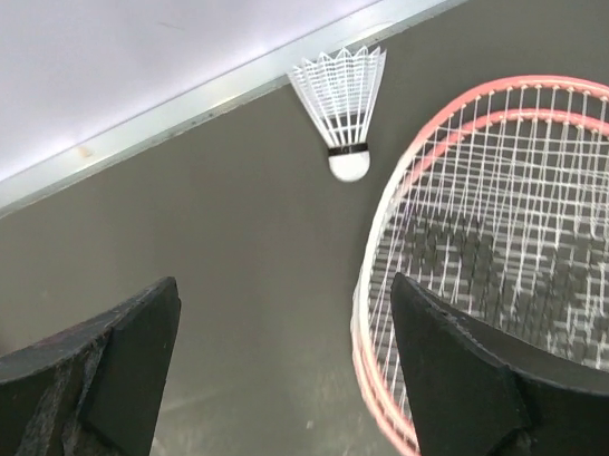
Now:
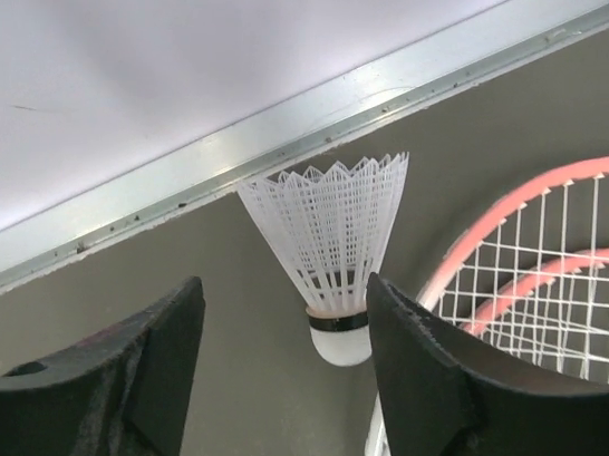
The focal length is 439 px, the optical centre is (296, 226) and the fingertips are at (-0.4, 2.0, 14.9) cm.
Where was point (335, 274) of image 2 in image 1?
[343, 118]
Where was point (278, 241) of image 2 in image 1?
[310, 100]
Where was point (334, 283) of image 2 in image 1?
[343, 124]
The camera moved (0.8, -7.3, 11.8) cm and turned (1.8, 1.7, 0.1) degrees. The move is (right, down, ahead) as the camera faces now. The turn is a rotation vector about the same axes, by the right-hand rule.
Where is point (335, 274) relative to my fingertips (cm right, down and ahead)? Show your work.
Same point in image 1: (343, 118)
Lens distortion: small
Corrected for the turn = (343, 118) rotated by (-1.8, -1.7, -0.1) degrees = (329, 133)
Parallax in y = 133 − 274 = -141 px
Pixels from centre = 133 − 226 = -93 px
Depth = (focal length × move down − pixels from centre × move ahead) / parallax = (439 × (-7.3) − (-93) × 11.8) / (-141) = (-3204.7 − (-1097.4)) / (-141) = -2107.3 / (-141) = 14.9 cm
Right of the camera = (x − centre x) × depth / focal length = (335 − 296) × 14.9 / 439 = 1.3 cm
Down from the camera = (y − centre y) × depth / focal length = (274 − 226) × 14.9 / 439 = 1.6 cm
From the fingertips = (right, down, depth) − fingertips = (1.3, 1.6, 14.9) − (-0.4, 2.0, 14.9) = (1.7, -0.4, 0.0) cm
Between the fingers? yes
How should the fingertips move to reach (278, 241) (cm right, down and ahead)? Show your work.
Same point in image 1: (310, 100)
Lens distortion: small
Corrected for the turn = (310, 100) rotated by (-1.8, -1.7, -0.1) degrees = (297, 115)
Parallax in y = 115 − 241 = -126 px
Pixels from centre = 115 − 226 = -111 px
Depth = (focal length × move down − pixels from centre × move ahead) / parallax = (439 × (-7.3) − (-111) × 11.8) / (-126) = (-3204.7 − (-1309.8)) / (-126) = -1894.9 / (-126) = 15.0 cm
Right of the camera = (x − centre x) × depth / focal length = (278 − 296) × 15.0 / 439 = -0.6 cm
Down from the camera = (y − centre y) × depth / focal length = (241 − 226) × 15.0 / 439 = 0.5 cm
From the fingertips = (right, down, depth) − fingertips = (-0.6, 0.5, 15.0) − (-0.4, 2.0, 14.9) = (-0.2, -1.5, 0.1) cm
Between the fingers? maybe
